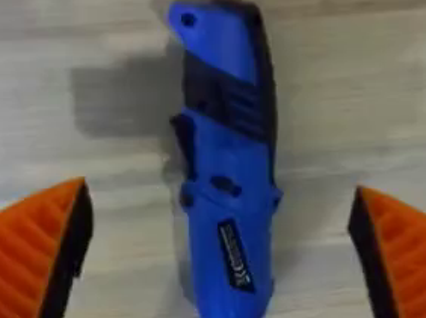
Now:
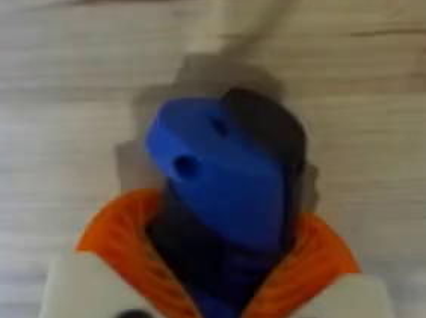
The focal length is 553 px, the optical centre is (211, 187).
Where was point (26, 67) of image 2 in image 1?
[95, 6]
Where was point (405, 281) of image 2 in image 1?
[340, 164]
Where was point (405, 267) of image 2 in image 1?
[338, 152]
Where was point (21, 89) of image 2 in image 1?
[90, 22]
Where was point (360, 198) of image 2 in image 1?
[302, 95]
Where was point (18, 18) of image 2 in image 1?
out of view
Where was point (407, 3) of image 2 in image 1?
out of view
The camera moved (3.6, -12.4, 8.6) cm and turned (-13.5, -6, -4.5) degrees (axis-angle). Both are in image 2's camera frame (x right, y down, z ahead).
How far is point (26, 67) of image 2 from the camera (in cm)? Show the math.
Same point in image 1: (95, 6)
Lens distortion: small
Without the rotation = (95, 6) rotated by (13.5, 6, 4.5) degrees = (166, -157)
Parallax in y = -157 - 67 = -224 px
Pixels from centre = -157 - 187 = -344 px
Depth = (focal length * move down - pixels from centre * move ahead) / parallax = (553 * (-12.4) - (-344) * 8.6) / (-224) = (-6857.2 - (-2958.4)) / (-224) = -3898.8 / (-224) = 17.4 cm
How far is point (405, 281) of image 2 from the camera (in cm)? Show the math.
Same point in image 1: (340, 164)
Lens distortion: small
Without the rotation = (340, 164) rotated by (13.5, 6, 4.5) degrees = (416, 40)
Parallax in y = 40 - 281 = -241 px
Pixels from centre = 40 - 187 = -147 px
Depth = (focal length * move down - pixels from centre * move ahead) / parallax = (553 * (-12.4) - (-147) * 8.6) / (-241) = (-6857.2 - (-1264.2)) / (-241) = -5593 / (-241) = 23.2 cm
